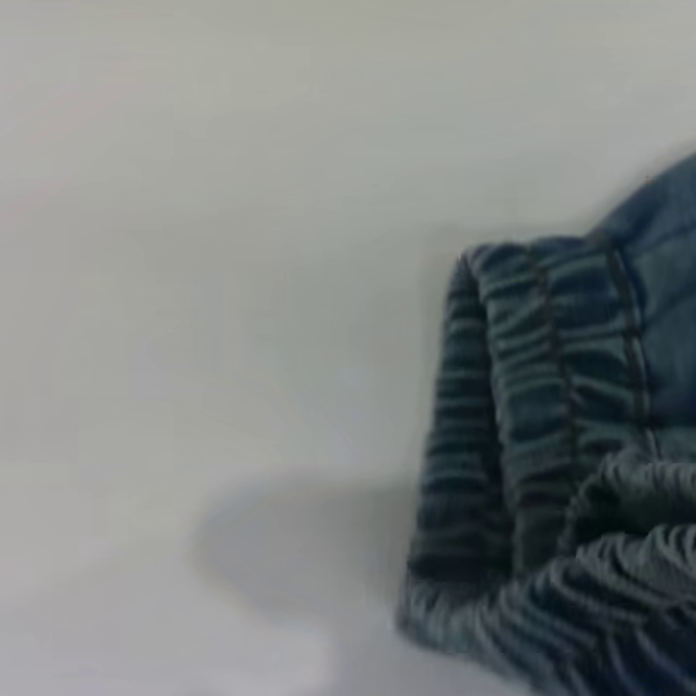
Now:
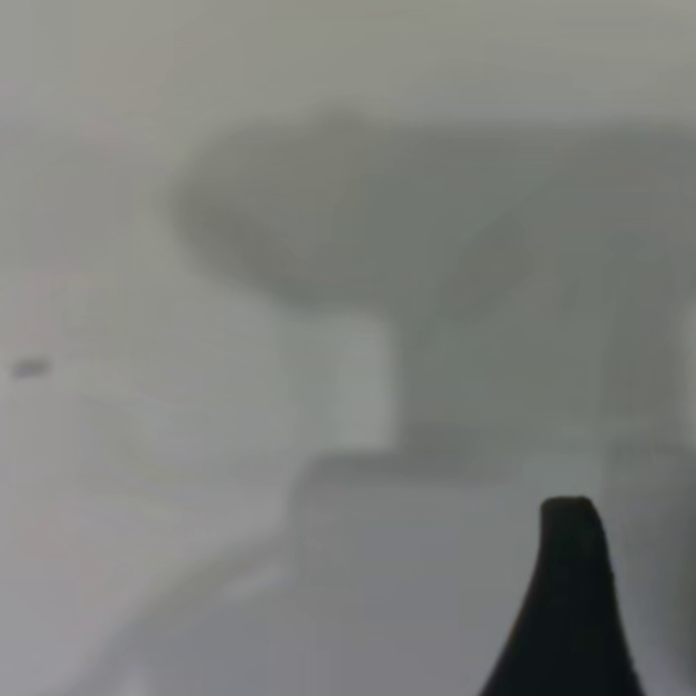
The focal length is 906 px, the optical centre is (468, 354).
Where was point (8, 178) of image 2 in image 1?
out of view
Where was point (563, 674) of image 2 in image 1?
on the gripper
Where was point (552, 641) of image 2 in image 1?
on the gripper
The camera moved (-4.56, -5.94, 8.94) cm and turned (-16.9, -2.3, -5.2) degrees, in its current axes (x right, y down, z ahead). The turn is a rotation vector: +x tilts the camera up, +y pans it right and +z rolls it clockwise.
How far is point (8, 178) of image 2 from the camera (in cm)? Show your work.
In image 1: out of view, so can't triangulate
Estimated depth ≈ 22.9 cm
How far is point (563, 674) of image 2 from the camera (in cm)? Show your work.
In image 1: it moves with the camera, so can't triangulate
Estimated depth ≈ 8.5 cm
